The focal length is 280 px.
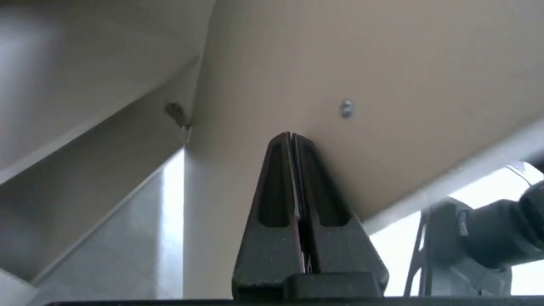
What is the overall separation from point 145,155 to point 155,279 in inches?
11.08

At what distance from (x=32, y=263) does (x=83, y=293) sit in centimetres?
15.8

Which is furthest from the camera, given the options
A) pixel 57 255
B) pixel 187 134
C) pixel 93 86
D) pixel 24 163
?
pixel 187 134

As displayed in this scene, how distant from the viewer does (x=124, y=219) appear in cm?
64.9

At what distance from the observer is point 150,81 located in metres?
0.39

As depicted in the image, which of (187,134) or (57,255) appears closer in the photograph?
(57,255)

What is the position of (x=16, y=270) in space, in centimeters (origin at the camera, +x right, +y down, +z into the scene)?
(-40.4, 18.2, 42.9)

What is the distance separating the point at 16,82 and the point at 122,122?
0.986ft

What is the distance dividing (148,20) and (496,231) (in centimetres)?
60.7

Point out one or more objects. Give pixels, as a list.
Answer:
- small screw [345,107]

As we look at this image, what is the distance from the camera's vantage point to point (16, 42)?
0.36 meters

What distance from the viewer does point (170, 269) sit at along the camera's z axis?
0.65 m

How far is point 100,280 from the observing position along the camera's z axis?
579mm

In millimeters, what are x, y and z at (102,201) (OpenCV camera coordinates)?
(-331, 88, 533)

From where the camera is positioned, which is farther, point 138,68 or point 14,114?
point 138,68

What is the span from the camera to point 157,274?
2.066 ft

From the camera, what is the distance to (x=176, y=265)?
0.66m

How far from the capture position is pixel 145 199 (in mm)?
691
